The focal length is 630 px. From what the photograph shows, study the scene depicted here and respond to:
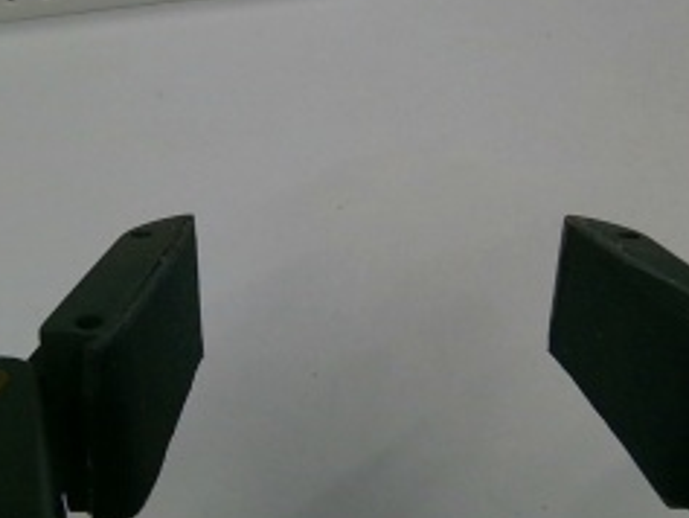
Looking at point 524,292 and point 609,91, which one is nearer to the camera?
point 524,292

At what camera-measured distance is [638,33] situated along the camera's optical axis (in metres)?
0.233

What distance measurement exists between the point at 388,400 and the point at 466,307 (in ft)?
0.111

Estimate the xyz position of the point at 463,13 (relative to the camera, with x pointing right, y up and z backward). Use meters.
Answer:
(0.045, 0.093, -0.239)

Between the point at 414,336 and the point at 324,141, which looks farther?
the point at 324,141

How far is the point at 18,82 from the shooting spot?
216 mm

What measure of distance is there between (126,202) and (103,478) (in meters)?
0.126

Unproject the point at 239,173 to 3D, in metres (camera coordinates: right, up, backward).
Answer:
(-0.032, 0.026, -0.192)

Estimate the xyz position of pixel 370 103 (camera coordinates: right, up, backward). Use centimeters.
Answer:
(0.9, 5.2, -21.0)

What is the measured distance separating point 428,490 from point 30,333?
107mm

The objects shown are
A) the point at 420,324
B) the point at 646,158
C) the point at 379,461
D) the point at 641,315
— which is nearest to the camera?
the point at 641,315

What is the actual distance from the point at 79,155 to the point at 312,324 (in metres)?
0.095

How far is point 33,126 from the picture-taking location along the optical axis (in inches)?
8.03

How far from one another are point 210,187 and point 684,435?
14.5 cm

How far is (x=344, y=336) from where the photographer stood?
16.1cm

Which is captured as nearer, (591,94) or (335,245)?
(335,245)

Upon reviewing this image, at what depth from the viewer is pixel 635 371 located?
0.287ft

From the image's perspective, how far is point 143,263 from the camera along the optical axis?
0.289 ft

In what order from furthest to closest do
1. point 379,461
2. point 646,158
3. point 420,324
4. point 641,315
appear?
point 646,158 → point 420,324 → point 379,461 → point 641,315

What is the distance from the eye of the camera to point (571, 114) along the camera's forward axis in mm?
208

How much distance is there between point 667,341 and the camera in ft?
0.268

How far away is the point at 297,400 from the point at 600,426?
0.234ft

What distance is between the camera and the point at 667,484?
82 millimetres
